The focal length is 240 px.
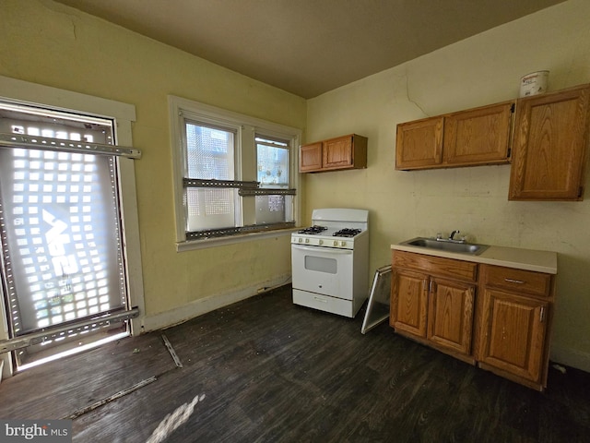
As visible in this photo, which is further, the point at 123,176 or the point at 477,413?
the point at 123,176

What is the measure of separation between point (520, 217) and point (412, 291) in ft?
3.58

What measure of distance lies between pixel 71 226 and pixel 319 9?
2.71 meters

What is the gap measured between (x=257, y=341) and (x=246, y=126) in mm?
2430

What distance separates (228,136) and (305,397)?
273 centimetres

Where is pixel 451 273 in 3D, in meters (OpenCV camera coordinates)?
(1.25, 0.42, 1.96)

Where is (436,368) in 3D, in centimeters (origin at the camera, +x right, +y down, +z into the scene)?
(110, 115, 190)

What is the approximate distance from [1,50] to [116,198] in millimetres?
1187

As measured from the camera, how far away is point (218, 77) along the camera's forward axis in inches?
108

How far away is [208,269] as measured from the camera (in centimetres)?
284

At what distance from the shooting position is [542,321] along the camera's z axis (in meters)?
1.59

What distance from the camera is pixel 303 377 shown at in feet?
5.99

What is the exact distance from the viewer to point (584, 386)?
1.71 meters

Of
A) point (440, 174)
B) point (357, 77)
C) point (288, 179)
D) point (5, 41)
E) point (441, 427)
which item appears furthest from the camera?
point (288, 179)

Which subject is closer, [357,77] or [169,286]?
[169,286]

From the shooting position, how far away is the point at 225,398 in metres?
1.64

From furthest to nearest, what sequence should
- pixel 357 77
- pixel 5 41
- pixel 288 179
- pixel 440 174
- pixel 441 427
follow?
pixel 288 179
pixel 357 77
pixel 440 174
pixel 5 41
pixel 441 427

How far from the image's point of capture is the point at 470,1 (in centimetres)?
180

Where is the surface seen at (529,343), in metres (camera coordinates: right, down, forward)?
(1.58, 0.82, 1.64)

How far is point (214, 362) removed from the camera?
2.00 meters

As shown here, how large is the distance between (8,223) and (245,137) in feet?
7.32

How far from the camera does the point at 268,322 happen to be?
2.61m
